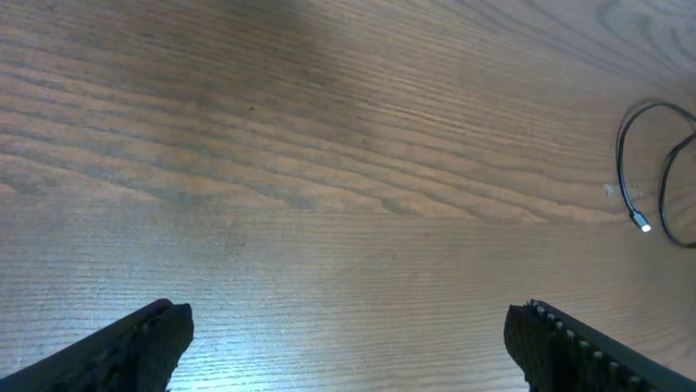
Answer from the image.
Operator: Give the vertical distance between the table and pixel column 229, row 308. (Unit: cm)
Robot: 0.0 centimeters
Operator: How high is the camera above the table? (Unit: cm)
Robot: 26.4 centimeters
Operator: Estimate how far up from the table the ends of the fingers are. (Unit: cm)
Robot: 17.6 centimeters
